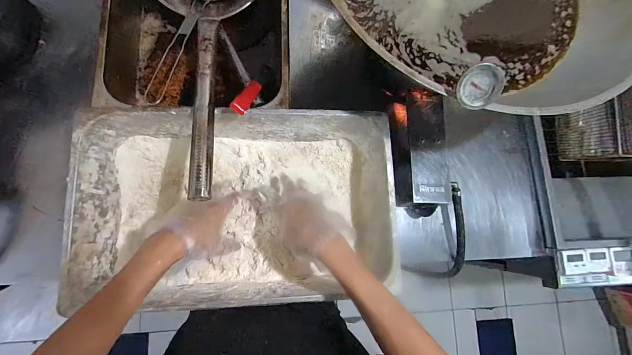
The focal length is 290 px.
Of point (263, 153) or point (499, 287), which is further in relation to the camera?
point (499, 287)

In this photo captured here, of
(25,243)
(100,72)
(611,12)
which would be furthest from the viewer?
(25,243)

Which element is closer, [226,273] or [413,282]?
[226,273]

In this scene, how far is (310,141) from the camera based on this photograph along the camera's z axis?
0.620 meters

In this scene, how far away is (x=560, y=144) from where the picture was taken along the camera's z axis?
0.722 metres

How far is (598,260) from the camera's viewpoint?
0.667 meters

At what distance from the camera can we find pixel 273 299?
0.450 metres

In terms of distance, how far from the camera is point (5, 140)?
61.3 centimetres

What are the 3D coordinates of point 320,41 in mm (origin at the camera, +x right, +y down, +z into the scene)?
(10, -341, 734)

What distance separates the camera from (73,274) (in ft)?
1.392

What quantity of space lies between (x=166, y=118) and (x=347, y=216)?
39.5cm

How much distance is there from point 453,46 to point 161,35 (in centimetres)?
58.0

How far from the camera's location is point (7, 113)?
611 millimetres

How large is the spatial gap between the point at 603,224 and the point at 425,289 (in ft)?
3.208

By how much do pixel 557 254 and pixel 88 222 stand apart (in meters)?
0.949

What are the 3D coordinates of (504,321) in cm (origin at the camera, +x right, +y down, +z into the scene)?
(99.5, 76.6, 155.4)

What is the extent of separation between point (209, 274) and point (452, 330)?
4.770ft

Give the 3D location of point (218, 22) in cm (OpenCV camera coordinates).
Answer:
(-19.3, -30.7, 57.4)

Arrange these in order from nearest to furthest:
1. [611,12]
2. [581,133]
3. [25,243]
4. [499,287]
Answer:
[611,12]
[581,133]
[25,243]
[499,287]

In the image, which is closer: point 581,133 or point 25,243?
point 581,133

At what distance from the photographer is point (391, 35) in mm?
491

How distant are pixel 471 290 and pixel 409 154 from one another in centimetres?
127.1

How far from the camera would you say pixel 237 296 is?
45.0cm
